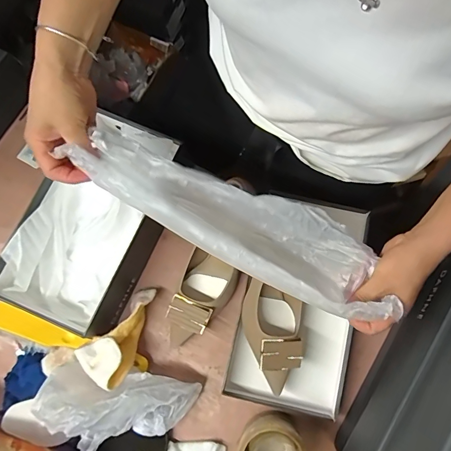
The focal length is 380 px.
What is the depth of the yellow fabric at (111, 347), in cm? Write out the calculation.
Edges: (78, 362), (157, 289)
True size ≈ 14.9 cm
Size in the image = sqrt((157 - 78)^2 + (362 - 289)^2) = 108 px
Distance from the camera = focal length * true size / size in the image = 380 * 14.9 / 108 = 52.4 cm
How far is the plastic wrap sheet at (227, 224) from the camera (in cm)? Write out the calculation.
Edges: (57, 147), (402, 310)
True size ≈ 41.5 cm
Size in the image = sqrt((402 - 57)^2 + (310 - 147)^2) = 382 px
Distance from the camera = focal length * true size / size in the image = 380 * 41.5 / 382 = 41.3 cm
